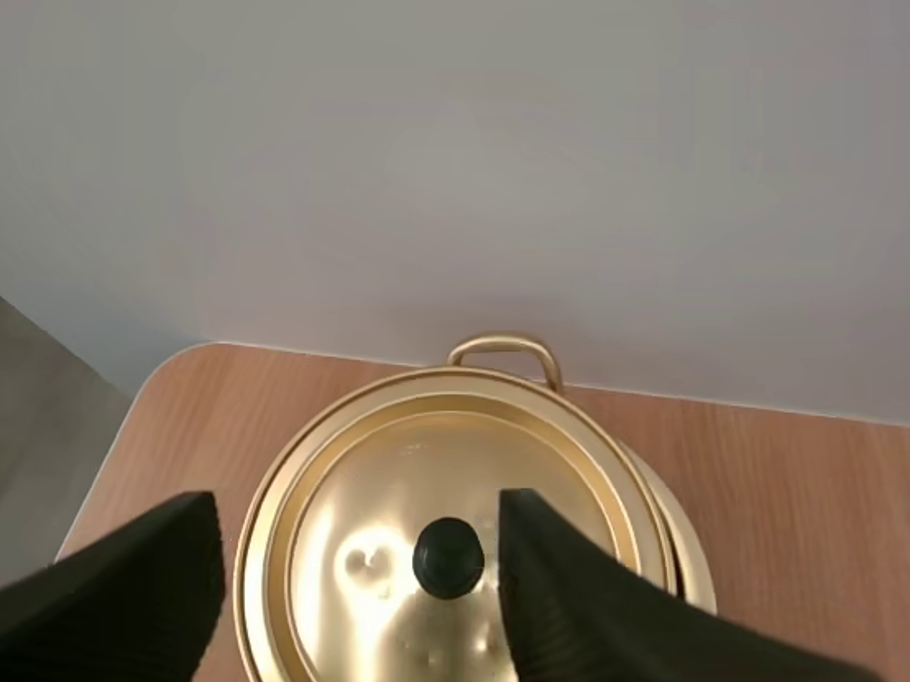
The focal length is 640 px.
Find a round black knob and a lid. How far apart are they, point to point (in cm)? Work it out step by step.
Round black knob: pixel (445, 557), depth ≈ 23.6 cm
Lid: pixel (370, 628), depth ≈ 24.3 cm
Offset across the image ≈ 4.1 cm
Depth offset = 24.3 - 23.6 = 0.7 cm
Straight-line distance = √(offset across the image² + depth offset²) = √(4.1² + 0.7²) = 4.2 cm
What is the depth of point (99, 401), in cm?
136.1
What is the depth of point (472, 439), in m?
0.28
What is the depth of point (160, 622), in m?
0.09
